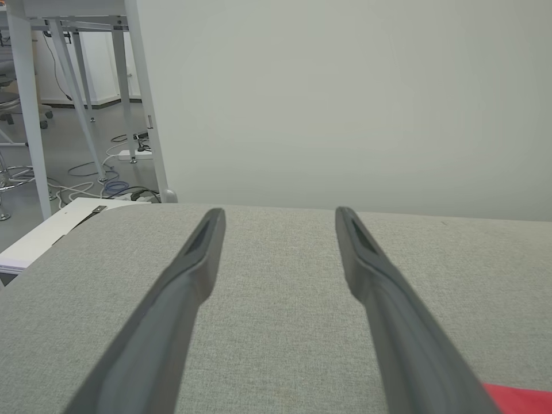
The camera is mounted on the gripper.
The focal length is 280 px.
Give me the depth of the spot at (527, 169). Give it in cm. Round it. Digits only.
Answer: 64
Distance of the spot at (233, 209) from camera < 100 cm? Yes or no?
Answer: yes
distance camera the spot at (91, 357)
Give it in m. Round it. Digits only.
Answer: 0.26
